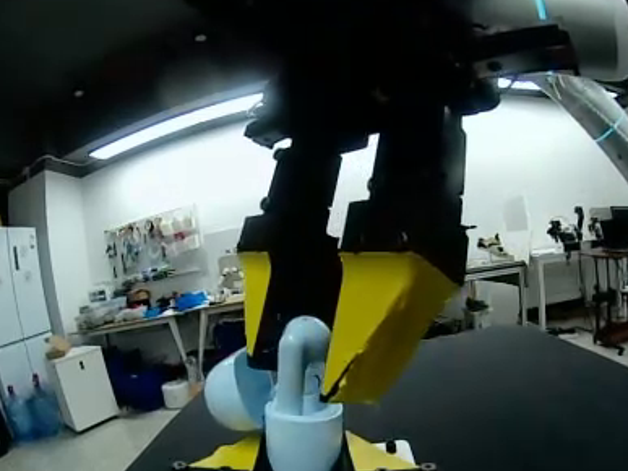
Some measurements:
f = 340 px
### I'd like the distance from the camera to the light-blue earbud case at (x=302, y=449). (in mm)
77 millimetres

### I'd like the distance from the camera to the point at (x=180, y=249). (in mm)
3183 millimetres

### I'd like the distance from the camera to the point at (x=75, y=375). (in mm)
1980 millimetres

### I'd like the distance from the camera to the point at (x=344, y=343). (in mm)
72 millimetres

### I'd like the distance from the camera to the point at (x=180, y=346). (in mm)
2663 millimetres

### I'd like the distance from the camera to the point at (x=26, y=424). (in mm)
1747 millimetres

